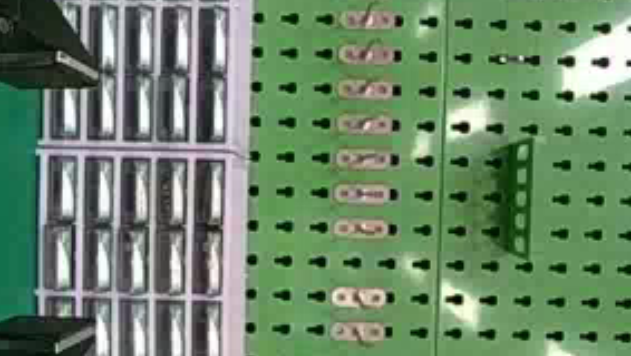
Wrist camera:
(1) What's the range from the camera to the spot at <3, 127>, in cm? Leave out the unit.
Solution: 47.8
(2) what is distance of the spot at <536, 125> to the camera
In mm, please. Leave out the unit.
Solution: 701
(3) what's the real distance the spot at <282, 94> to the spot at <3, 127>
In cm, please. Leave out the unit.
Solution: 35.2
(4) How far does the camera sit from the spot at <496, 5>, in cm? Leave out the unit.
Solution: 70.5
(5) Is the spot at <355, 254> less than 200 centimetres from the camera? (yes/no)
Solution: yes
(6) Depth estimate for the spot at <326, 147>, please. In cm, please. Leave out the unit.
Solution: 69.7
